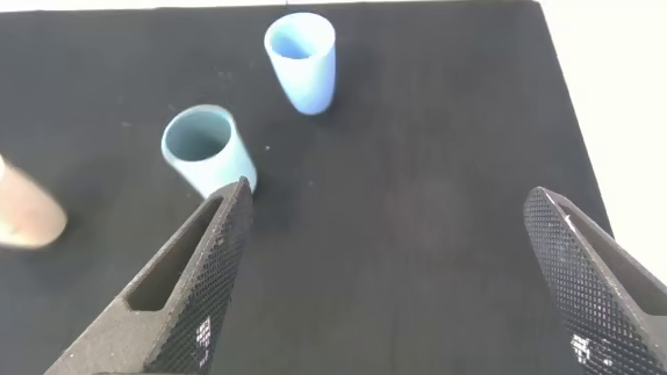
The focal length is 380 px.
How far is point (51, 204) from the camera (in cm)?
42.2
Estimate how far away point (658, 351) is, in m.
0.072
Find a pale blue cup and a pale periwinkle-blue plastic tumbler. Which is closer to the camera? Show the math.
Pale blue cup: at (221, 154), depth ≈ 35.0 cm
Pale periwinkle-blue plastic tumbler: at (301, 35), depth ≈ 44.6 cm
Comparison: 35.0 < 44.6
Closer: pale blue cup
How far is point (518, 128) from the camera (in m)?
0.479
